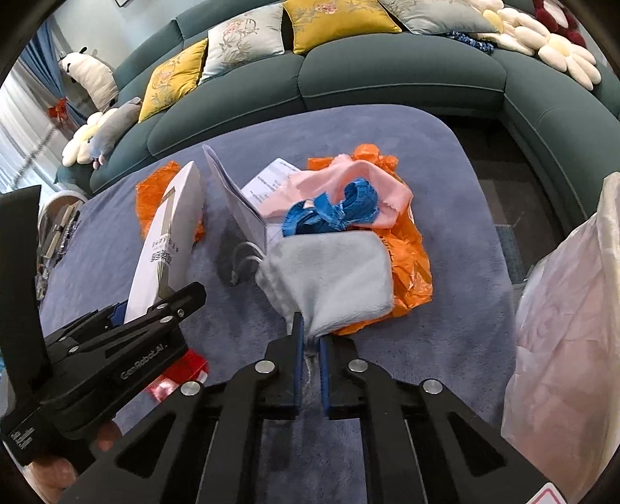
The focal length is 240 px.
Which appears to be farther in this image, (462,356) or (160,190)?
(160,190)

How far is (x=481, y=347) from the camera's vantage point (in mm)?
117

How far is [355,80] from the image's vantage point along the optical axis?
0.550m

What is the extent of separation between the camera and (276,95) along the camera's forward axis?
2.046 feet

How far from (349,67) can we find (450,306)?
722mm

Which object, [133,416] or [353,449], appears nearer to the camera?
[353,449]

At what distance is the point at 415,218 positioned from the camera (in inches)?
6.82

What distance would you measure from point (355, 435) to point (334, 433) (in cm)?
1.3

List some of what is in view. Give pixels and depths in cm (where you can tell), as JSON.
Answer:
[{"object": "bin bag", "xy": [565, 330]}, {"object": "grey pouch", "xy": [333, 279], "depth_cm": 12.3}]

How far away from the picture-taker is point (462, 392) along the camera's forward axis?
0.109 meters

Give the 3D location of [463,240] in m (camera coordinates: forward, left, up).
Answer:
(0.154, -0.113, 0.015)

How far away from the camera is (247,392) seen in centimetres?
6.5

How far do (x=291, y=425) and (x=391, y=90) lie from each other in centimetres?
78.8

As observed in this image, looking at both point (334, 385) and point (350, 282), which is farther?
point (350, 282)

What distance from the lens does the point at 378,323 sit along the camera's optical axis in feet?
0.479

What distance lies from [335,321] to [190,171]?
0.160 meters

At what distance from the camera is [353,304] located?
109mm

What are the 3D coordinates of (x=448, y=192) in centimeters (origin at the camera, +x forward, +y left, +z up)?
(17.6, -11.7, 5.8)
